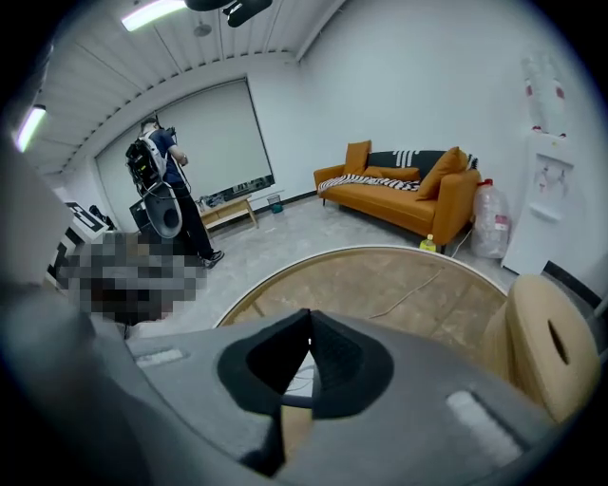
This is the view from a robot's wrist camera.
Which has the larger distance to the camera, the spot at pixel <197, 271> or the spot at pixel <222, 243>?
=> The spot at pixel <222, 243>.
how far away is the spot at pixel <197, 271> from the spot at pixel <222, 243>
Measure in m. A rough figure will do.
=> That's roughly 0.6m.
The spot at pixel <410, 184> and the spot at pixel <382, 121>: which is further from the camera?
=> That would be the spot at pixel <382, 121>.
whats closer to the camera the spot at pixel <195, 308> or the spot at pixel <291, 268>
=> The spot at pixel <291, 268> is the nearer one.
